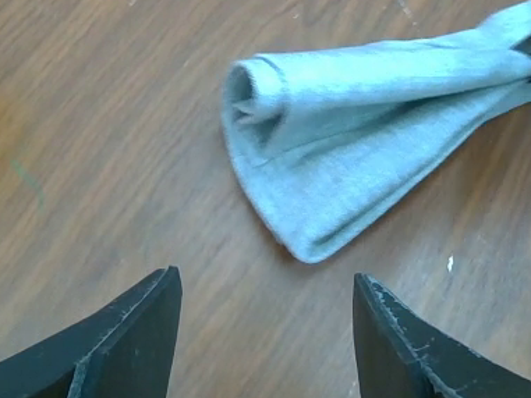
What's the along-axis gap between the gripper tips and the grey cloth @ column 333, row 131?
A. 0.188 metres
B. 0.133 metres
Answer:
B.
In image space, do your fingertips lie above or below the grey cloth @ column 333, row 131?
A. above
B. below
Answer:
B.
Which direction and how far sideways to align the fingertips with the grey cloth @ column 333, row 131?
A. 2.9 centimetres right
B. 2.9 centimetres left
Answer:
A.
